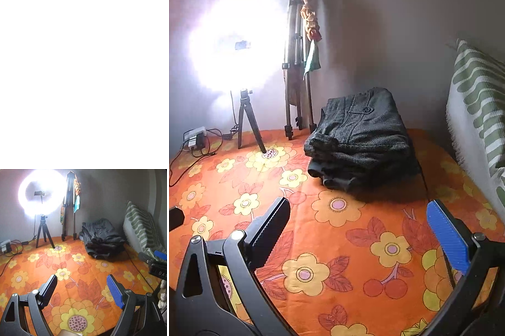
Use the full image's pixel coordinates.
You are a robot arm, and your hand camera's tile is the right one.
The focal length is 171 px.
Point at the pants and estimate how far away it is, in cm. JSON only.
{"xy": [359, 140], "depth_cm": 34.3}
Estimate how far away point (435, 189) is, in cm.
37.8
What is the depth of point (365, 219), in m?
0.303
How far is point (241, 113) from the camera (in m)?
0.435
